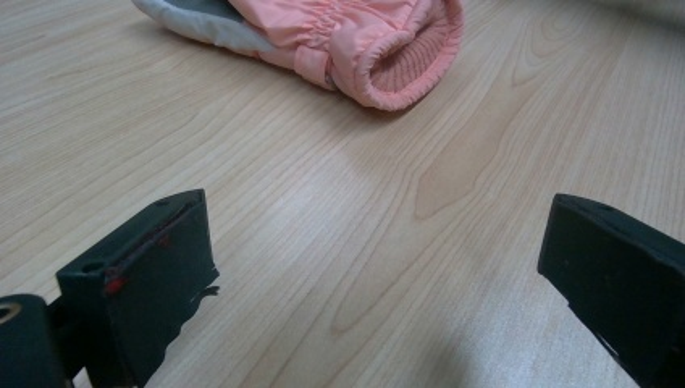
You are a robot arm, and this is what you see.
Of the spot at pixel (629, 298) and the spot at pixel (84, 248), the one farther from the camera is the spot at pixel (84, 248).
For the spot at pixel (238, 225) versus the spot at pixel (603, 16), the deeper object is the spot at pixel (603, 16).
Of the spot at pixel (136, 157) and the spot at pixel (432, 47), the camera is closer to the spot at pixel (136, 157).
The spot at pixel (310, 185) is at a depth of 0.16m.
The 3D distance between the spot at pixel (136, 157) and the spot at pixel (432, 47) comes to 0.17m.
